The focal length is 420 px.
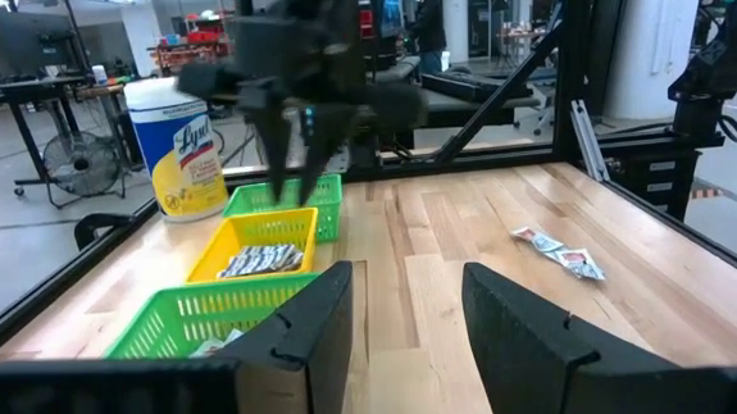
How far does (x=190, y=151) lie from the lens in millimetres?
670

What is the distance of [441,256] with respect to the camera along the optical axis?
0.527 meters

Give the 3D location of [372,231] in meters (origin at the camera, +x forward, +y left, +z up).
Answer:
(0.614, -0.006, -0.036)

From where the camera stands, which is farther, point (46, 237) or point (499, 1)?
point (499, 1)

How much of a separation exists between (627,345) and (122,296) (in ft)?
1.859

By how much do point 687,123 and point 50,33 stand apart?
4.222 m

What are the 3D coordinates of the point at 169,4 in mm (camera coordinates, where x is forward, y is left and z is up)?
(3888, 1866, 1903)

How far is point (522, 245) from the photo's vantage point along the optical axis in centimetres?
53.5

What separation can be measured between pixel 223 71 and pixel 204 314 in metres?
0.225

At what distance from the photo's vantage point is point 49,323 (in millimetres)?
467

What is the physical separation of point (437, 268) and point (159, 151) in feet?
1.535

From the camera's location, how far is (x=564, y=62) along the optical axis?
0.754 metres

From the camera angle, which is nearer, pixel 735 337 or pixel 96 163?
pixel 735 337

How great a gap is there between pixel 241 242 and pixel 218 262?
0.072 metres

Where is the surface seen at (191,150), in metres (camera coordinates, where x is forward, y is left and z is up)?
(0.672, 0.285, 0.091)

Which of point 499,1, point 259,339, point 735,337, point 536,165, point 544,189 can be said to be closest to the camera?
point 259,339

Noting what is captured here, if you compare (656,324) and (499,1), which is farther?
(499,1)

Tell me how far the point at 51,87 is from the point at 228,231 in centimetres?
358.7

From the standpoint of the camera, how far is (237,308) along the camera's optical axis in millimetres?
396

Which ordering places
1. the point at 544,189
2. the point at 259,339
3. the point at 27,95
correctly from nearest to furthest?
the point at 259,339
the point at 544,189
the point at 27,95

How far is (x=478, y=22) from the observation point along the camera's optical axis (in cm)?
389.2

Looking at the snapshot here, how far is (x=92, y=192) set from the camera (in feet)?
10.928

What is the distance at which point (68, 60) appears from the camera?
3.396m
